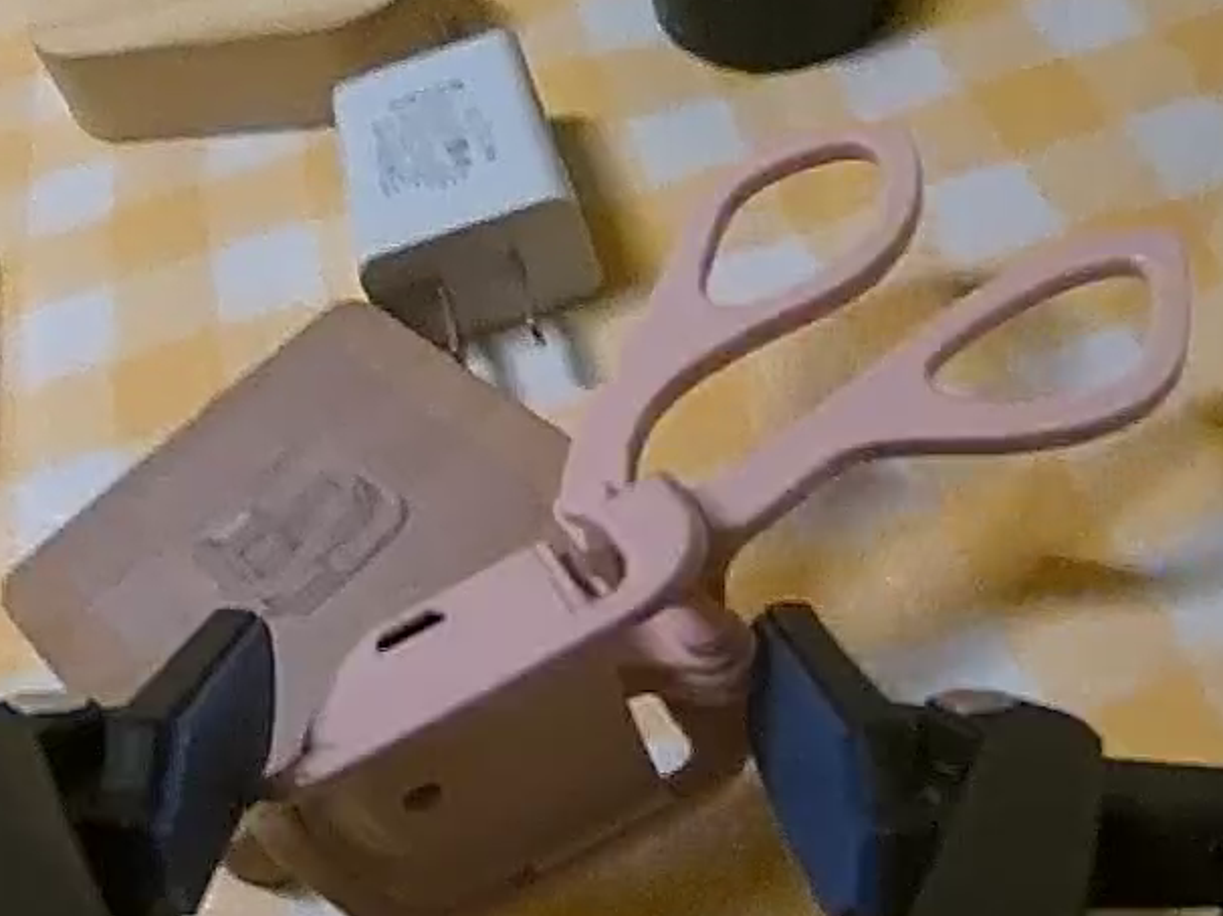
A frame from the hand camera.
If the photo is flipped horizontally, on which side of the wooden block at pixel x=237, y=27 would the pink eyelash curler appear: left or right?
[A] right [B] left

B

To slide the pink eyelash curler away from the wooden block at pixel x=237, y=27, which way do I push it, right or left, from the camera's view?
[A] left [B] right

B

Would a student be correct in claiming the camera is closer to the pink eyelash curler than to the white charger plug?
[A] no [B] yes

B

